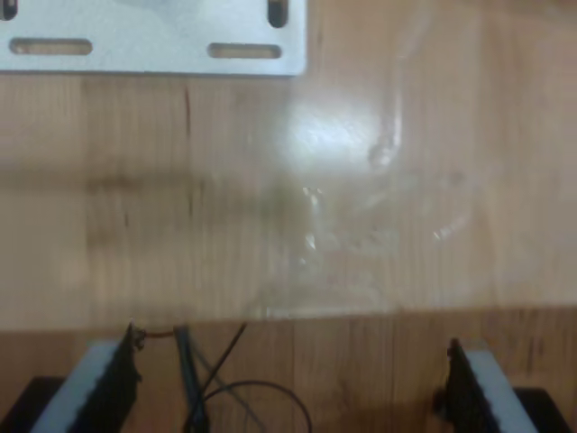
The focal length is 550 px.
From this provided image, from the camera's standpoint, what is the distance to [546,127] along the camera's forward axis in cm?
26.9

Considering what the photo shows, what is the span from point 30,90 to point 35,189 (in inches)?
1.63

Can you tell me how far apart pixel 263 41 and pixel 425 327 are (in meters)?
0.157

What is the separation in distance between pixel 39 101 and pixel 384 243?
0.166 m

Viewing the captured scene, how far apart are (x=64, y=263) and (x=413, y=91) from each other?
0.176 m

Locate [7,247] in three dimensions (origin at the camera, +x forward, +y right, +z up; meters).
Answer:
(0.237, -0.123, -0.014)

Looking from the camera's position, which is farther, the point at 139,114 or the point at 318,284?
the point at 318,284

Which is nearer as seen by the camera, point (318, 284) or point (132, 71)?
point (132, 71)

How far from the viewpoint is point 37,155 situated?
235mm

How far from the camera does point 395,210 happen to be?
265 millimetres

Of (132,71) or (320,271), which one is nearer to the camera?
(132,71)

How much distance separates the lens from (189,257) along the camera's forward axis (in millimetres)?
251

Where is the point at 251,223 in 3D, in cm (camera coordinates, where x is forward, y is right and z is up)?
(25.4, -2.0, -0.4)

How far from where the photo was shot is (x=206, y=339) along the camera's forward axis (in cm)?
25.6

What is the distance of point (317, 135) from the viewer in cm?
25.4

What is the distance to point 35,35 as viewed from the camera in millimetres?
224

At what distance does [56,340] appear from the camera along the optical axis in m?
0.245

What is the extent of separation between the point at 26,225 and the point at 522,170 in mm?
230

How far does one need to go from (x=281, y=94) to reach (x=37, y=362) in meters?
0.161

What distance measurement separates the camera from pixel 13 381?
0.244m

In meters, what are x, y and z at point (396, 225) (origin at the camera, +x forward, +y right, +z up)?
(0.266, 0.049, -0.005)
